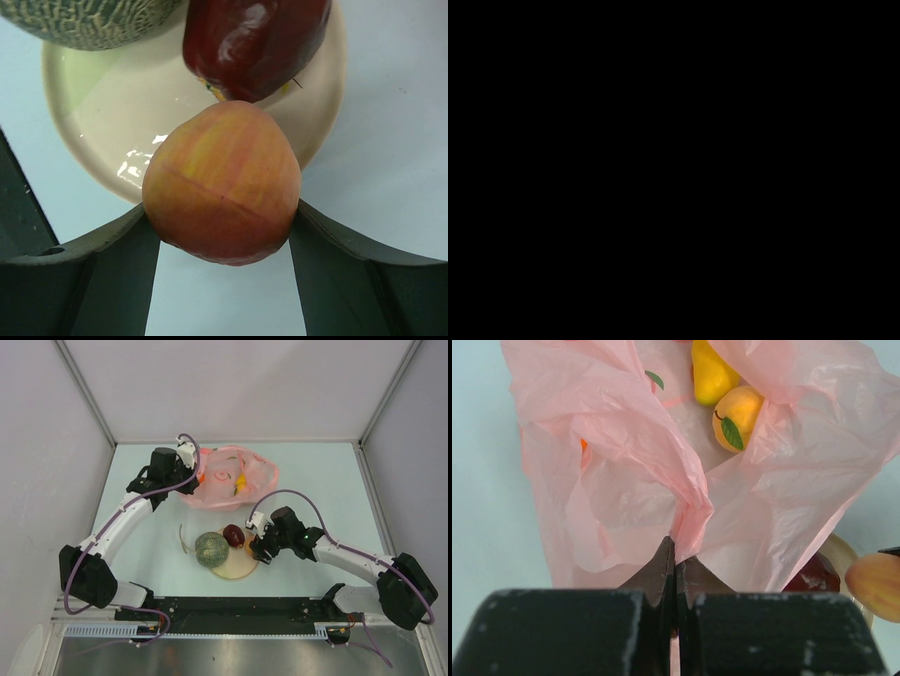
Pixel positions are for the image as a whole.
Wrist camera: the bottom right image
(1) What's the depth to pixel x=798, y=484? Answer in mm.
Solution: 270
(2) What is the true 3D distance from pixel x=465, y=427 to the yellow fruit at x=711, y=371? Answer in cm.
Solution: 31.2
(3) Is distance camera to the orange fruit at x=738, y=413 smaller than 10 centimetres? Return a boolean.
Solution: False
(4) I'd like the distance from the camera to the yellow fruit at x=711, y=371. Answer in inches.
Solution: 13.2
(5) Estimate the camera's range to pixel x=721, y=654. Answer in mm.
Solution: 28
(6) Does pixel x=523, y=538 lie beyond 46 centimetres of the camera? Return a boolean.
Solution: False
